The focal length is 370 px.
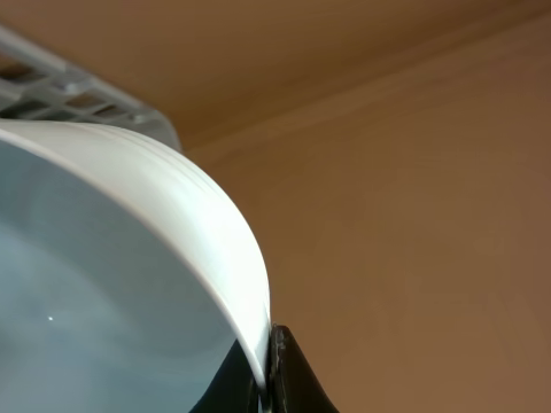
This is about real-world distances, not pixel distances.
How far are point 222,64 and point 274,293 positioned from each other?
289 millimetres

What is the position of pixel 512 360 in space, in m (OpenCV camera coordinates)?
(0.275, 0.180, 0.438)

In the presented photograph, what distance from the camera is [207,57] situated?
336 millimetres

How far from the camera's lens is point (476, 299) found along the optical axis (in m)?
0.450

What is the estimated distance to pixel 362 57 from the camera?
17.75 inches

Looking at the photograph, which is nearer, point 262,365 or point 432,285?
point 262,365

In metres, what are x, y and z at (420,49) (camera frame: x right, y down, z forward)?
(0.179, -0.194, 0.463)

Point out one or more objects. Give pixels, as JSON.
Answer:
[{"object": "light blue bowl", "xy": [37, 275]}]

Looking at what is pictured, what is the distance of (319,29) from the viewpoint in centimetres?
36.3

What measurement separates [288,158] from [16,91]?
1.044ft

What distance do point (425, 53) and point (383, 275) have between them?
0.283m

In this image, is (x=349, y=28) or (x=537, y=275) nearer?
(x=349, y=28)

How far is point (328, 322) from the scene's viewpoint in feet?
1.569

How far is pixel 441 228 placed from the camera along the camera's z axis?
463 mm

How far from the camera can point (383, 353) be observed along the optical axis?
46.4 cm

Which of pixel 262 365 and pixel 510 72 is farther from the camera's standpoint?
pixel 510 72

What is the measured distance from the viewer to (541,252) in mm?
441

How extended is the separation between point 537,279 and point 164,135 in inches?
18.03
